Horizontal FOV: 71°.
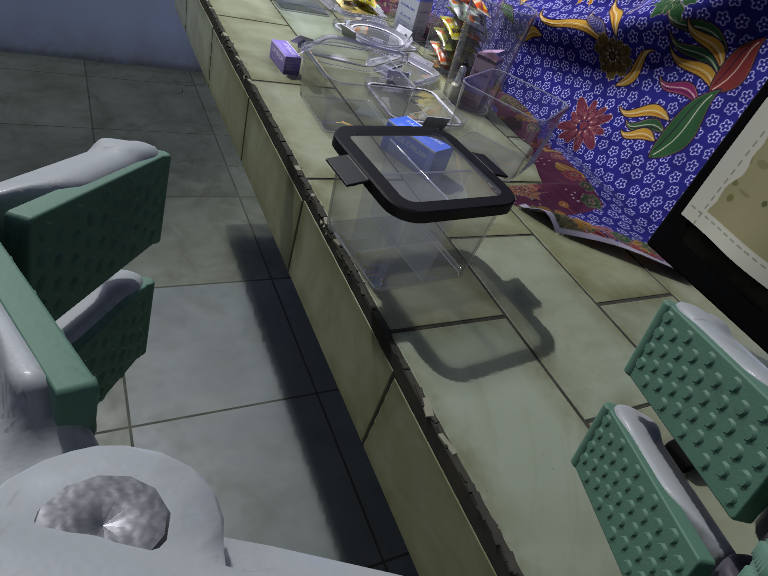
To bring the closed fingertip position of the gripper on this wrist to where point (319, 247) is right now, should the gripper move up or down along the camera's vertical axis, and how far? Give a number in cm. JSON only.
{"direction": "up", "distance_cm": 5.3}

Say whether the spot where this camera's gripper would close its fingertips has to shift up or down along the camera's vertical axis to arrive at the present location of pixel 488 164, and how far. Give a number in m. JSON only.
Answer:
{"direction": "up", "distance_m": 0.134}

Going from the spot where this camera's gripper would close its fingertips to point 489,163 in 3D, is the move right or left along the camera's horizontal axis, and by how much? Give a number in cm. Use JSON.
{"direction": "right", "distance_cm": 10.5}

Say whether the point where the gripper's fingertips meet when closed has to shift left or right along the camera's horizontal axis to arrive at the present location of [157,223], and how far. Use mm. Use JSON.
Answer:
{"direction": "left", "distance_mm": 51}

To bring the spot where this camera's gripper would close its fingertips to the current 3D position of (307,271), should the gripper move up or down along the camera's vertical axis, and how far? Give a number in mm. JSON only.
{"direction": "up", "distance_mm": 28}

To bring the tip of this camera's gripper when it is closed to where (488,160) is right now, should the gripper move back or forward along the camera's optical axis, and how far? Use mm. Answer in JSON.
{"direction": "forward", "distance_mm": 431}

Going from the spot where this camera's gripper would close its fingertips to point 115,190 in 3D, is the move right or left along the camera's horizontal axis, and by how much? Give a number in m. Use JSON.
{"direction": "left", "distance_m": 0.049}

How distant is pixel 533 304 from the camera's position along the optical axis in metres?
0.569

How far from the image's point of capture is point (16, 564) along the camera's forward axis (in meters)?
0.031

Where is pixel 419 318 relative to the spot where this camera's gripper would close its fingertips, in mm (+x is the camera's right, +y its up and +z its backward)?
(30, -19, -374)

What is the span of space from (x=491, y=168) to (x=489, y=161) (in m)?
0.019

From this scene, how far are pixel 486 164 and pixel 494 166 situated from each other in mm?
12

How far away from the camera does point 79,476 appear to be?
0.127 ft

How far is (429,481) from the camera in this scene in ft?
1.401

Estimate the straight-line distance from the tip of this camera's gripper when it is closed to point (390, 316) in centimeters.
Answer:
36.5

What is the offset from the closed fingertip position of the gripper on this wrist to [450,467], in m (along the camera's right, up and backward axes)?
(0.046, -0.124, -0.272)

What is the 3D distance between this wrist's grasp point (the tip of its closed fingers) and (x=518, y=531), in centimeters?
30.0

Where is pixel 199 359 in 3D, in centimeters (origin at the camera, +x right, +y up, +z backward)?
(-42.7, -16.5, -125.6)

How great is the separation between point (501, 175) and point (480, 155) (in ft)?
0.120

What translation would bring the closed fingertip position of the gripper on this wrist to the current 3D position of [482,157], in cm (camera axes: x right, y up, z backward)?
(9.9, 14.3, -43.0)
